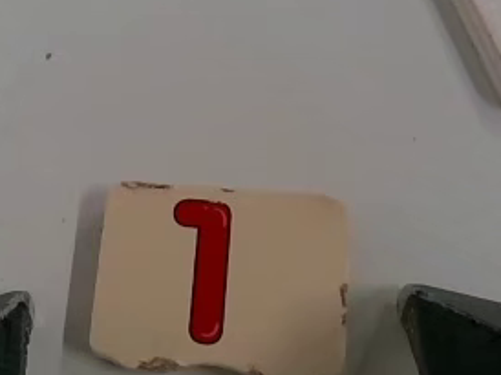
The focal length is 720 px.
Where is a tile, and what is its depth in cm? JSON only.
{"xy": [220, 277], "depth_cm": 10.3}
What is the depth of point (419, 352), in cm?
9.9
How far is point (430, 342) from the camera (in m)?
0.10
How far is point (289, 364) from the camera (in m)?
0.10
